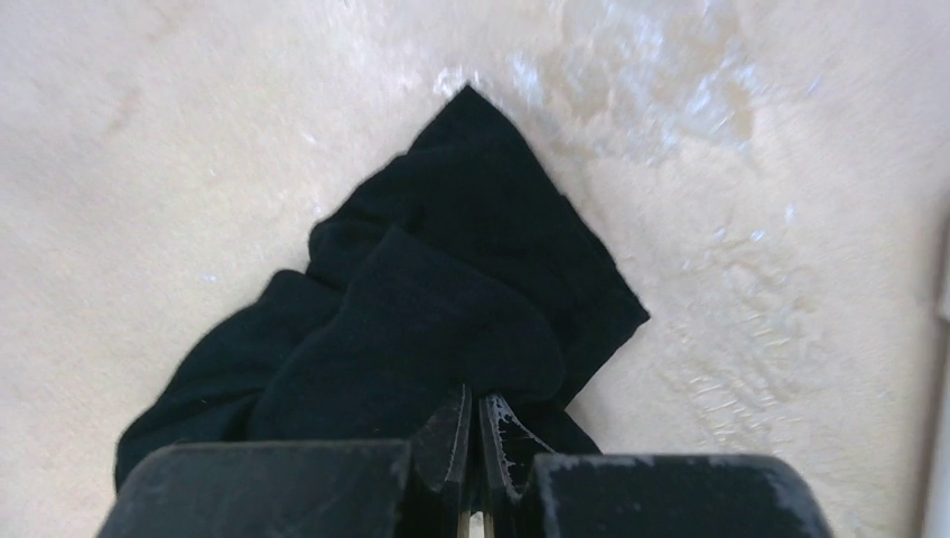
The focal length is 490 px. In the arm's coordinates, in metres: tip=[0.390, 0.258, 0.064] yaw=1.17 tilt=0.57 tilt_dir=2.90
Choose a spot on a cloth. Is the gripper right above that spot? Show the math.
Cloth: at (459, 288)
Spot straight below the gripper: (485, 356)
Error right in the image ≈ -0.010 m
Error up in the image ≈ 0.025 m
Image right, in the arm's axes = (cos(yaw), sin(yaw)) = (cos(1.17), sin(1.17)) = (0.390, 0.921)
Image up, in the arm's axes = (-sin(yaw), cos(yaw)) = (-0.921, 0.390)
Move = error right · image right + error up · image up = -0.010 · (0.390, 0.921) + 0.025 · (-0.921, 0.390) = (-0.027, 0.001) m
New position = tip + move = (0.390, 0.258) + (-0.027, 0.001) = (0.363, 0.259) m
Length of the move = √((-0.027)² + 0.001²) = 0.027 m
Lined up (within 0.02 m)? 0.027 ≥ 0.02, so no
